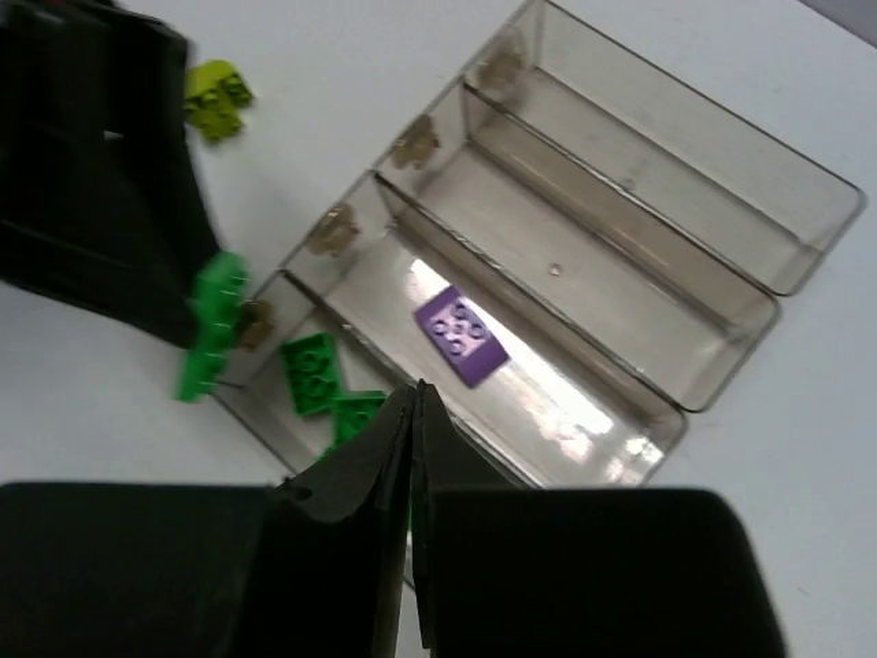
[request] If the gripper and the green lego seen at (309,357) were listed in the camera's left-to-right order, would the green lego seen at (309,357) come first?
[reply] Yes.
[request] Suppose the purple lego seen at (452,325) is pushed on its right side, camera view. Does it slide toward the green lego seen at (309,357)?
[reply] Yes.
